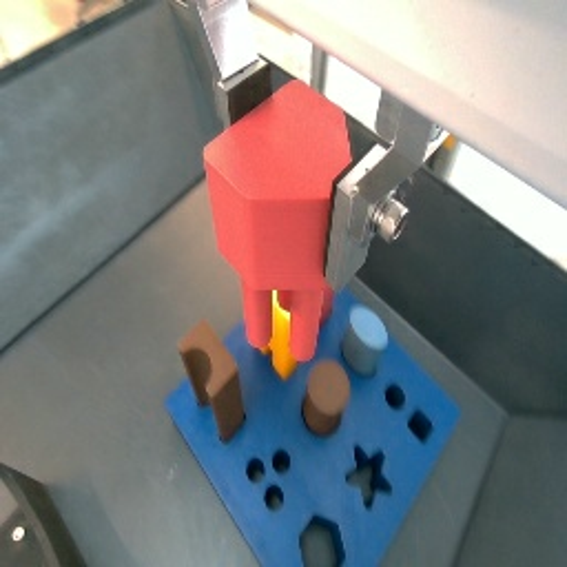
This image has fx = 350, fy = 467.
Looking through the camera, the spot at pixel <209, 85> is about 22.2 inches away.
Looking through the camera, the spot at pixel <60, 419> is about 16.1 inches away.
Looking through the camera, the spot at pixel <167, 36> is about 21.1 inches away.
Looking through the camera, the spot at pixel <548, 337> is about 13.9 inches away.
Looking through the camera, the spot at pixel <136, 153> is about 20.5 inches away.
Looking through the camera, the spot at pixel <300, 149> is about 4.9 inches away.
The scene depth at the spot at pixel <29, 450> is 15.5 inches.
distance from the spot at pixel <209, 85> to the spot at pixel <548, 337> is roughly 20.8 inches
